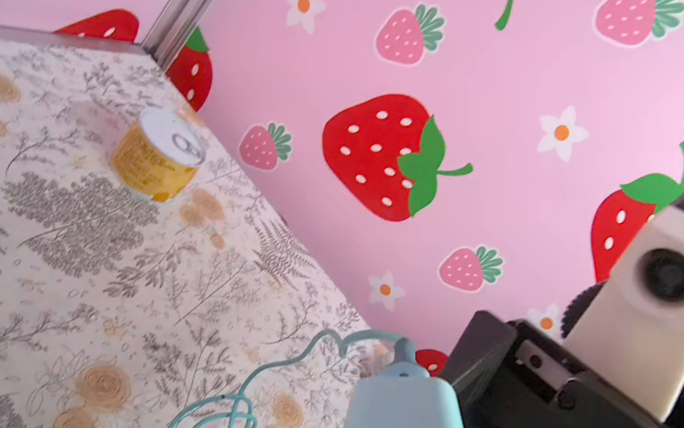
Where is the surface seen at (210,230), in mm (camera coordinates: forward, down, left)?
(615, 23, 154)

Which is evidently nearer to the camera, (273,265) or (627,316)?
(627,316)

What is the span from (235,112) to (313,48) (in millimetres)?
161

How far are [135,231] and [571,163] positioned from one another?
534 millimetres

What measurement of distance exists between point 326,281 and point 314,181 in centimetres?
15.4

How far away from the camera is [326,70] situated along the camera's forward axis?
2.449 ft

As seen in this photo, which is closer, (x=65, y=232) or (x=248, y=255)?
(x=65, y=232)

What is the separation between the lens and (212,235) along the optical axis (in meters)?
0.61

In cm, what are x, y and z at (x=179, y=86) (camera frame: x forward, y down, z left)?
(84.5, -18.0, 25.0)

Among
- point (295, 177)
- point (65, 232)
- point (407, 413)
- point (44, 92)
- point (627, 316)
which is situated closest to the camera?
point (407, 413)

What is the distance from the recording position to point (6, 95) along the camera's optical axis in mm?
531

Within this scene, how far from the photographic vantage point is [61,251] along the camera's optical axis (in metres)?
0.46

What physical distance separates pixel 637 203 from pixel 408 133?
1.070ft

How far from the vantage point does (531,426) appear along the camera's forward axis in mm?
198

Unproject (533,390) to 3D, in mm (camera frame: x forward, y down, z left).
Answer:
(200, 73, -85)

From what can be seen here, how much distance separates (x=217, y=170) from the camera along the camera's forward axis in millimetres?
707

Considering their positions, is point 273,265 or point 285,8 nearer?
point 273,265

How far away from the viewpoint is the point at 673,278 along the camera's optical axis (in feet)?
0.53

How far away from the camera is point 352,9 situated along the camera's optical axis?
71.5 cm

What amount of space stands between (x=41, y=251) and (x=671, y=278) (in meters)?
0.46

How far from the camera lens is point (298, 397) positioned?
1.748 feet

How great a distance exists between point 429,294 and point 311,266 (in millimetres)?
190

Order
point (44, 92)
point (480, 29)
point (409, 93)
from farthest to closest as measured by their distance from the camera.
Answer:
point (409, 93)
point (480, 29)
point (44, 92)
